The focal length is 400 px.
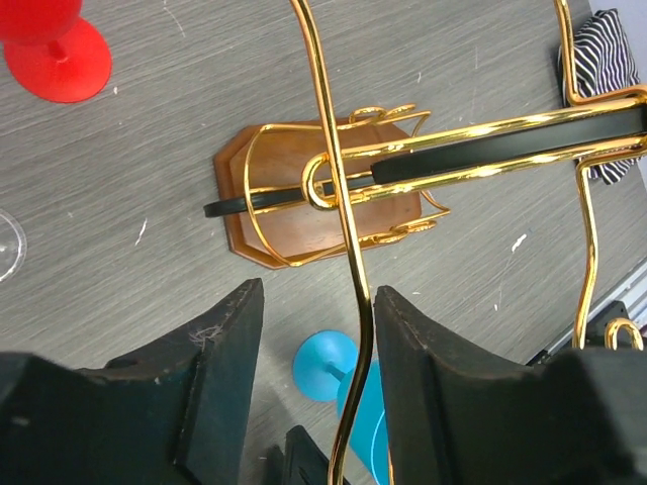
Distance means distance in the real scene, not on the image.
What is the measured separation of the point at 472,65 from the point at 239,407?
503 millimetres

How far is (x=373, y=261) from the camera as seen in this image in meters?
0.435

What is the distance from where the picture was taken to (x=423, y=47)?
17.87 inches

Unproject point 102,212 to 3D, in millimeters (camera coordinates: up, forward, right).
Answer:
(27, 335, -189)

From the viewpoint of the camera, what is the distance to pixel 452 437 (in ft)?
0.208

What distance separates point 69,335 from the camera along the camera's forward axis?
1.074 ft

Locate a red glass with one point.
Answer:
(63, 59)

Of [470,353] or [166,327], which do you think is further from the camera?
[166,327]

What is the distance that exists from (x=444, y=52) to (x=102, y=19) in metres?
0.358

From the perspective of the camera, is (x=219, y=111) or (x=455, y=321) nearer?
(x=219, y=111)

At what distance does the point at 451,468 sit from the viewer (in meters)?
0.069

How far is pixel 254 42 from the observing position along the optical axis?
0.381 metres

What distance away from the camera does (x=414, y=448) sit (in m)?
0.085

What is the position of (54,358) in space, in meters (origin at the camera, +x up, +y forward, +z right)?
(-0.094, 0.324, -0.223)

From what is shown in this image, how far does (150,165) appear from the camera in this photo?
0.348 metres

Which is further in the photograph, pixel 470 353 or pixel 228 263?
pixel 228 263

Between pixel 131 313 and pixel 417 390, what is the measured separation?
32.3 centimetres

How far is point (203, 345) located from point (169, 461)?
0.080ft
